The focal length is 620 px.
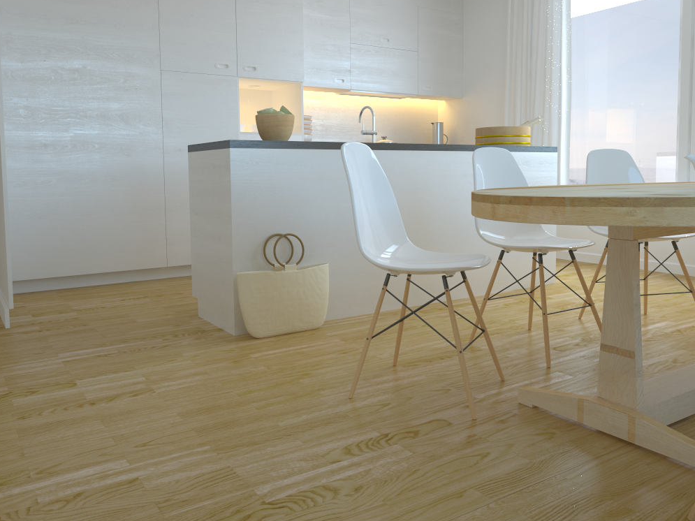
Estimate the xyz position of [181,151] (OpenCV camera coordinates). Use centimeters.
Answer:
(-124, -82, 460)

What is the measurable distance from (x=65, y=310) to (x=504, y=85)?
4265 mm

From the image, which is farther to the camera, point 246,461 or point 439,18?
point 439,18

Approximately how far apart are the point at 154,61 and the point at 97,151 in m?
0.78

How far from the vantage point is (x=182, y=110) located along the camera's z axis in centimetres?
456

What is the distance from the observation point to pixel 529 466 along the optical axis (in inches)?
66.4

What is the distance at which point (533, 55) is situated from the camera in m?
5.42

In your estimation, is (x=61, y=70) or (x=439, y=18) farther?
(x=439, y=18)

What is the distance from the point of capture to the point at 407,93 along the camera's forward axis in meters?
5.94

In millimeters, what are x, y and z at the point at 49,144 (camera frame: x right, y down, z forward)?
(-1996, -776, 4108)

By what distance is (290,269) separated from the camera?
3.01 meters

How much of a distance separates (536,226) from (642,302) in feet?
3.92

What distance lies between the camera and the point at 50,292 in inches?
166

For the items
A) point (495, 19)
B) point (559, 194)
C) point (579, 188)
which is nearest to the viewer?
point (559, 194)

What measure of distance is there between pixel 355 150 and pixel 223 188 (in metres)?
1.00

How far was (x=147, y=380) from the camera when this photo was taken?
2413 millimetres

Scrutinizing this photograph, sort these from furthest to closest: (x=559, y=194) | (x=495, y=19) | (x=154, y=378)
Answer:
(x=495, y=19) → (x=154, y=378) → (x=559, y=194)

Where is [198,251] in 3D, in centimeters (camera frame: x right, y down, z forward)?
(-82, -5, 340)

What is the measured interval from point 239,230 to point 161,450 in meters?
1.37

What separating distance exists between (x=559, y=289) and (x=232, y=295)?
224 centimetres

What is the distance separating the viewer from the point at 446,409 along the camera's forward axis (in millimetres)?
2088

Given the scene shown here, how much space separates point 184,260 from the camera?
4.72 metres

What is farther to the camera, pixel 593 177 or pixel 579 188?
pixel 593 177
